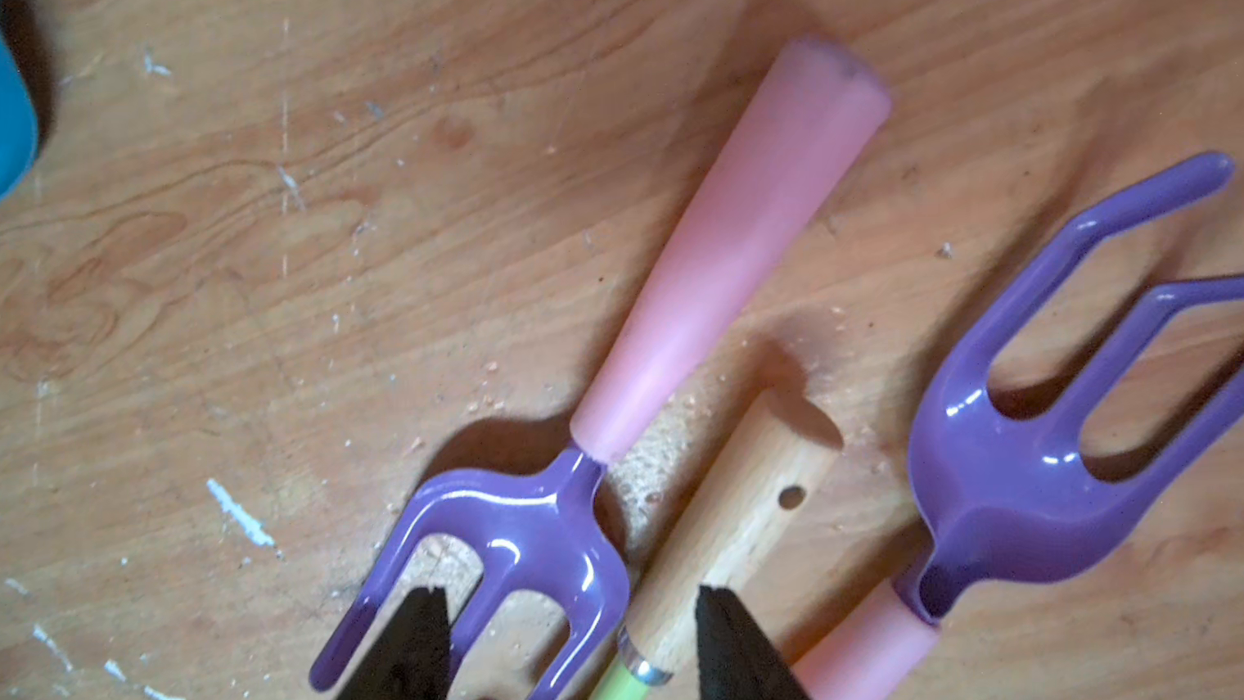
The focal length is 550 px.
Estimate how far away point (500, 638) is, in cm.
18.5
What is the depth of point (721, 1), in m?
0.128
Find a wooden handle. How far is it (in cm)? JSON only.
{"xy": [782, 449], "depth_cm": 13.1}
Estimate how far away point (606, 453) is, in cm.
14.2
